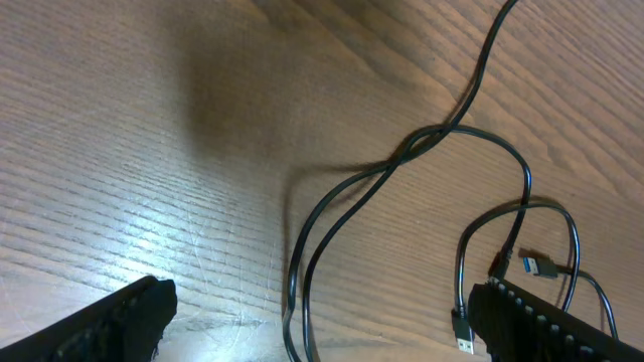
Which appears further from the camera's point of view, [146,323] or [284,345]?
[284,345]

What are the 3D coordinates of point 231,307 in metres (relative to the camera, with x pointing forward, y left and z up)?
(0.214, 0.060, -0.083)

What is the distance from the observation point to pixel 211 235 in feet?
0.662

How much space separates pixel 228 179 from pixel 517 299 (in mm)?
162

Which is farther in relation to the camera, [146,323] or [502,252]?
[502,252]

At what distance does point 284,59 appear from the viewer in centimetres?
19.7

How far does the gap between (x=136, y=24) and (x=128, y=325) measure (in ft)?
0.522

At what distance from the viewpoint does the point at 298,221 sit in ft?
0.711

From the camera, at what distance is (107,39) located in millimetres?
169

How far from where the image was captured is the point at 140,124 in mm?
180

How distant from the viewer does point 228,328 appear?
0.708 feet

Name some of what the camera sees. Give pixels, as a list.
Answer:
- black cable (423, 141)

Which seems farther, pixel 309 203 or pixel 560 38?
pixel 560 38

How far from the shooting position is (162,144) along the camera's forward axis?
18.5 centimetres

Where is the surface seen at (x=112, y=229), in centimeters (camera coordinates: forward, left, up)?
(18.5, 12.1, -2.8)

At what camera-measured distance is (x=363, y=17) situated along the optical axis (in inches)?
8.14

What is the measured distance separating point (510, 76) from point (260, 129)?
0.633 ft

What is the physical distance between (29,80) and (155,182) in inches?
3.00
